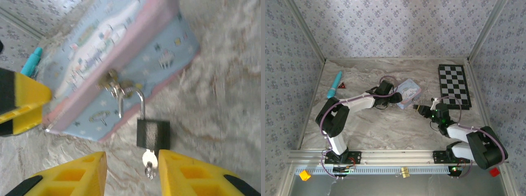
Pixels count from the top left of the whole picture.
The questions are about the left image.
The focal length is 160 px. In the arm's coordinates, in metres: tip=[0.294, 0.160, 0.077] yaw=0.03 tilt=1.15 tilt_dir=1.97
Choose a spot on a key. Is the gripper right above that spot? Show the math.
Key: pixel (150, 161)
Spot straight below the gripper: (179, 170)
Error right in the image ≈ -0.026 m
Error up in the image ≈ 0.010 m
Image right, in the arm's axes = (cos(yaw), sin(yaw)) = (cos(0.03), sin(0.03)) = (1.000, 0.030)
Image up, in the arm's axes = (-sin(yaw), cos(yaw)) = (-0.030, 1.000)
Move = error right * image right + error up * image up = -0.026 * (1.000, 0.030) + 0.010 * (-0.030, 1.000) = (-0.026, 0.009) m
Target = tip + move = (0.294, 0.160) + (-0.026, 0.009) = (0.268, 0.169) m
Distance to move = sqrt((-0.026)^2 + 0.009^2) = 0.028 m
Lined up (within 0.02 m)? 0.028 >= 0.02, so no
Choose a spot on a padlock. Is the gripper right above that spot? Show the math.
Padlock: pixel (153, 134)
Spot straight below the gripper: (179, 170)
Error right in the image ≈ -0.010 m
Error up in the image ≈ 0.029 m
Image right, in the arm's axes = (cos(yaw), sin(yaw)) = (cos(0.03), sin(0.03)) = (1.000, 0.030)
Image up, in the arm's axes = (-sin(yaw), cos(yaw)) = (-0.030, 1.000)
Move = error right * image right + error up * image up = -0.010 * (1.000, 0.030) + 0.029 * (-0.030, 1.000) = (-0.011, 0.029) m
Target = tip + move = (0.294, 0.160) + (-0.011, 0.029) = (0.283, 0.189) m
Distance to move = sqrt((-0.011)^2 + 0.029^2) = 0.031 m
Lined up (within 0.02 m)? 0.031 >= 0.02, so no
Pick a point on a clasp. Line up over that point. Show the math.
Clasp: pixel (112, 83)
Spot straight below the gripper: (179, 170)
Error right in the image ≈ -0.022 m
Error up in the image ≈ 0.067 m
Image right, in the arm's axes = (cos(yaw), sin(yaw)) = (cos(0.03), sin(0.03)) = (1.000, 0.030)
Image up, in the arm's axes = (-sin(yaw), cos(yaw)) = (-0.030, 1.000)
Move = error right * image right + error up * image up = -0.022 * (1.000, 0.030) + 0.067 * (-0.030, 1.000) = (-0.024, 0.066) m
Target = tip + move = (0.294, 0.160) + (-0.024, 0.066) = (0.270, 0.226) m
Distance to move = sqrt((-0.024)^2 + 0.066^2) = 0.070 m
Lined up before moving (within 0.02 m)? 0.070 >= 0.02, so no
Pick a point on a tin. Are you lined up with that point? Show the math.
Tin: pixel (122, 53)
Spot straight below the gripper: (179, 170)
Error right in the image ≈ 0.000 m
Error up in the image ≈ 0.080 m
Image right, in the arm's axes = (cos(yaw), sin(yaw)) = (cos(0.03), sin(0.03)) = (1.000, 0.030)
Image up, in the arm's axes = (-sin(yaw), cos(yaw)) = (-0.030, 1.000)
Move = error right * image right + error up * image up = 0.000 * (1.000, 0.030) + 0.080 * (-0.030, 1.000) = (-0.002, 0.080) m
Target = tip + move = (0.294, 0.160) + (-0.002, 0.080) = (0.292, 0.240) m
Distance to move = sqrt((-0.002)^2 + 0.080^2) = 0.080 m
Lined up (within 0.02 m)? 0.080 >= 0.02, so no
